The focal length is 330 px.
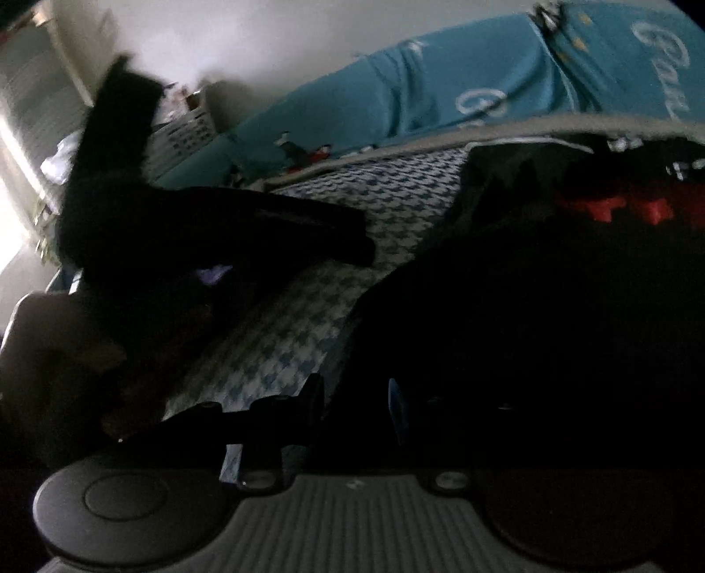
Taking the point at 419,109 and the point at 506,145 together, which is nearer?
the point at 506,145

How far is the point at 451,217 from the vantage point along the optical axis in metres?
0.256

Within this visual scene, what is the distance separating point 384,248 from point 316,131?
1.242 ft

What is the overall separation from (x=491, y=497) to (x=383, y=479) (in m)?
0.021

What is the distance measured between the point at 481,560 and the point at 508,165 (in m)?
0.287

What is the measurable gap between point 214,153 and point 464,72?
551mm

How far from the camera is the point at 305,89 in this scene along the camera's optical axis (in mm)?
513

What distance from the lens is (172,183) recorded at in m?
0.598

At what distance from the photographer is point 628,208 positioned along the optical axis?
177mm

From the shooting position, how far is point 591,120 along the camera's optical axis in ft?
0.884

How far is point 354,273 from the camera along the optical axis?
11.45 inches

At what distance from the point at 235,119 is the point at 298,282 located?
26.53 inches

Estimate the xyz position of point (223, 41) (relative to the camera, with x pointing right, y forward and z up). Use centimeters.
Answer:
(-31.4, 55.4, 62.6)

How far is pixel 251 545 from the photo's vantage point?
39 millimetres

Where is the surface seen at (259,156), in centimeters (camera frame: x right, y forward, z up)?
(-21.0, 65.5, 32.5)

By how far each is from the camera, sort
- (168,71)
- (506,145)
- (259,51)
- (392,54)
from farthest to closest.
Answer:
(168,71) > (259,51) > (392,54) > (506,145)

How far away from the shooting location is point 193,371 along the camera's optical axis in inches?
11.27

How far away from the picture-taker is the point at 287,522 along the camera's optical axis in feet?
0.149

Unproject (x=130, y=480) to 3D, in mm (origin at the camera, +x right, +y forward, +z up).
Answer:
(-45, 48, -35)

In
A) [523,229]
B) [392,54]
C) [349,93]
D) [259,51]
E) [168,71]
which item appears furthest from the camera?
[168,71]

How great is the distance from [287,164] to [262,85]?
0.755ft

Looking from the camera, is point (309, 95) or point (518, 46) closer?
point (518, 46)

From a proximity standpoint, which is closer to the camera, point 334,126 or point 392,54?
point 392,54
